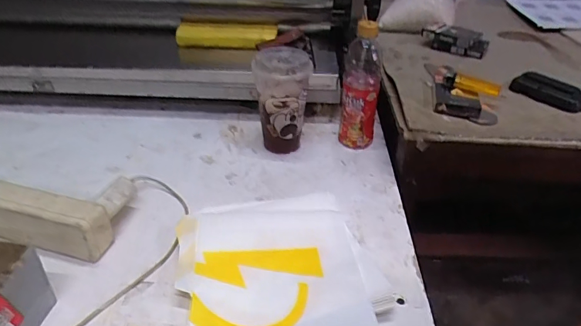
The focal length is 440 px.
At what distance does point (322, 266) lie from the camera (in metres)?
0.47

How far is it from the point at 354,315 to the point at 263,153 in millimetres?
351

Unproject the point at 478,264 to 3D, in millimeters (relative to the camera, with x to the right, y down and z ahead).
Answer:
(599, 325, 1394)

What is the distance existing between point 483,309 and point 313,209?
3.160 ft

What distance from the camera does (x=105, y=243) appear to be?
0.51 meters

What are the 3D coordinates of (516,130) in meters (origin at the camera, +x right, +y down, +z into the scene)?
(0.306, -0.044, 0.591)

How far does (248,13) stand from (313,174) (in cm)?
38.6

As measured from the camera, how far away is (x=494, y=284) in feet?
4.42

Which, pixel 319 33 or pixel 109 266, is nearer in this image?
pixel 109 266

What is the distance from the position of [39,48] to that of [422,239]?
1.03 meters

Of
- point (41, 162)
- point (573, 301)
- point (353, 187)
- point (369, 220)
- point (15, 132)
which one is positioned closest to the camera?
point (369, 220)

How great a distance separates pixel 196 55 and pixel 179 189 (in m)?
0.38

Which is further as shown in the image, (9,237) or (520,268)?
(520,268)

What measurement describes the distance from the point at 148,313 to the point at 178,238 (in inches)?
3.60

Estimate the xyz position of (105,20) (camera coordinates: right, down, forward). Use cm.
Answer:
(-38.5, -29.6, 90.7)

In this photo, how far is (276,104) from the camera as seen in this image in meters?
0.64

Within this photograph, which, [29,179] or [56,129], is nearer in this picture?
[29,179]

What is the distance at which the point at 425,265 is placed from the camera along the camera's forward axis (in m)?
1.38

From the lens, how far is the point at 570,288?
1.32 metres

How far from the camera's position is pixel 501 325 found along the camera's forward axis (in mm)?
1231

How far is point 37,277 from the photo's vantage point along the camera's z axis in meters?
0.42

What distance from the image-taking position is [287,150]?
2.297 feet

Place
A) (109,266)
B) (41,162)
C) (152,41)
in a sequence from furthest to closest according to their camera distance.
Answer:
(152,41), (41,162), (109,266)
